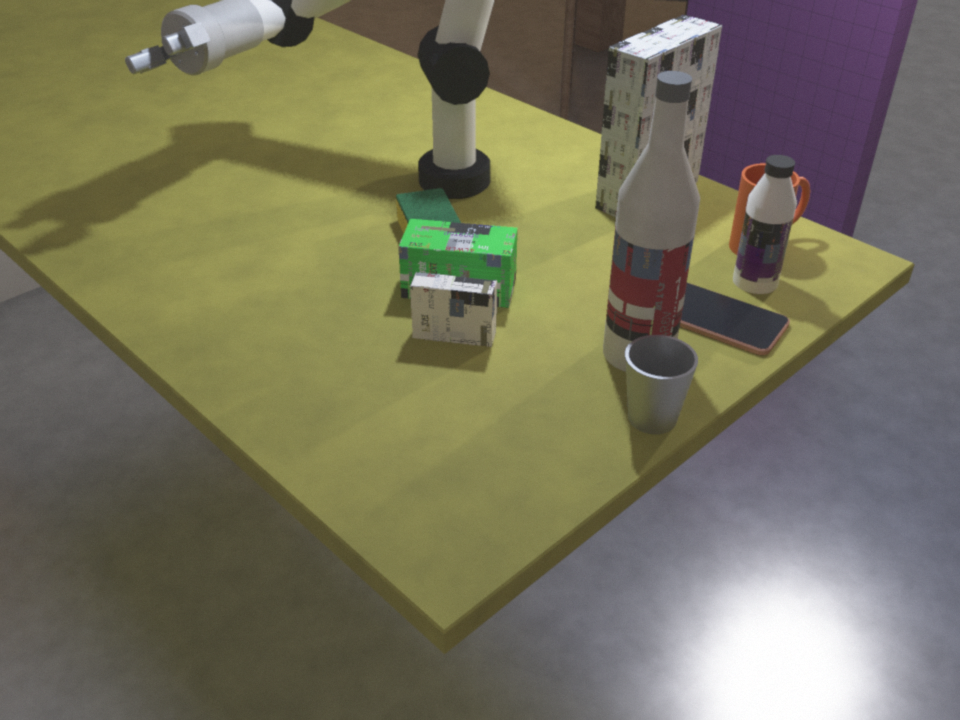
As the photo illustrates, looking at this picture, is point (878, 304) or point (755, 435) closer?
point (878, 304)

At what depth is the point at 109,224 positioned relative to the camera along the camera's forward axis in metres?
1.239

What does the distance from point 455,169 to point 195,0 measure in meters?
0.946

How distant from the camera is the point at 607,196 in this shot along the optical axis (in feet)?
4.103

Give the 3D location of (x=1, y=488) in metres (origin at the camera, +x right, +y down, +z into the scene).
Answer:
(-0.911, 0.245, 1.858)

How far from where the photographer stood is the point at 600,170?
1.239 meters

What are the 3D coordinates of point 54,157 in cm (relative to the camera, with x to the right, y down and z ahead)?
(-60.4, -28.7, 138.6)

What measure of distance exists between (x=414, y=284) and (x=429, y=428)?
0.533 ft

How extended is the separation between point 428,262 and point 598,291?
0.201m

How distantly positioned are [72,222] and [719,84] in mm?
1732

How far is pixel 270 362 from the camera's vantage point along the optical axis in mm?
1018

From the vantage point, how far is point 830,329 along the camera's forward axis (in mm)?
1069

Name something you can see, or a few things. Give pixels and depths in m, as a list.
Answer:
- cup [657,393]: 0.892 m
- bottle [653,229]: 0.900 m

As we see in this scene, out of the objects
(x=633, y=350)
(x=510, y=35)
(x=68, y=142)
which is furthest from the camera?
(x=510, y=35)

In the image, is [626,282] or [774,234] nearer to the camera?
[626,282]

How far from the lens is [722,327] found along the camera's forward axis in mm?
1055

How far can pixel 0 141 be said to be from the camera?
4.677 ft

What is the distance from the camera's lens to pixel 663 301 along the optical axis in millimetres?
950
